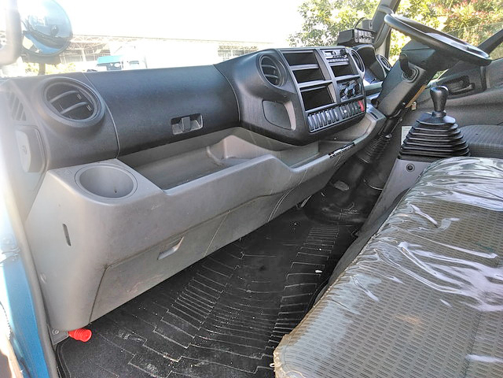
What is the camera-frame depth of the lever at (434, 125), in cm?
108.6
